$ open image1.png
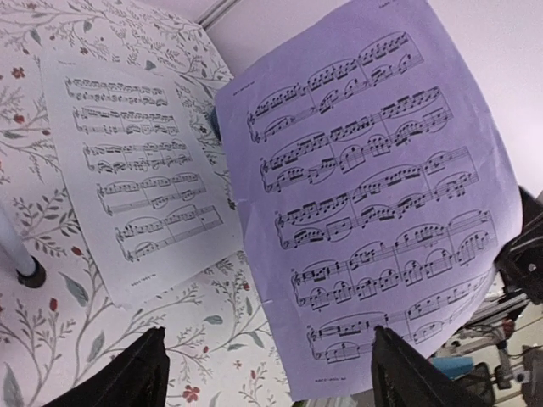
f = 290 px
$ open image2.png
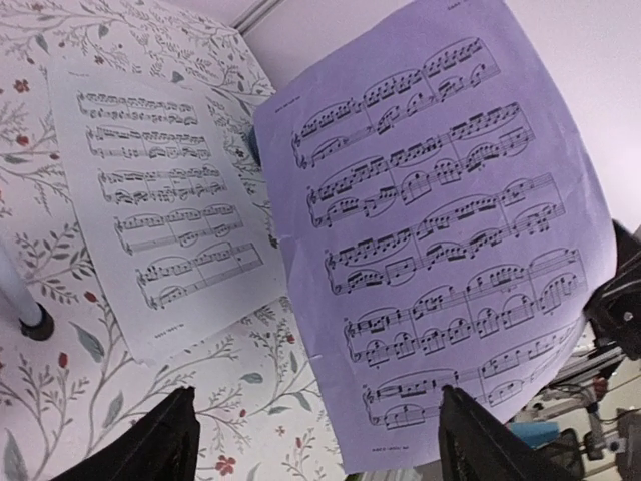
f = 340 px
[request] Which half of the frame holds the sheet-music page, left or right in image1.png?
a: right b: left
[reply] b
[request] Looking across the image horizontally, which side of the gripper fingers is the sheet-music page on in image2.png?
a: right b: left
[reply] b
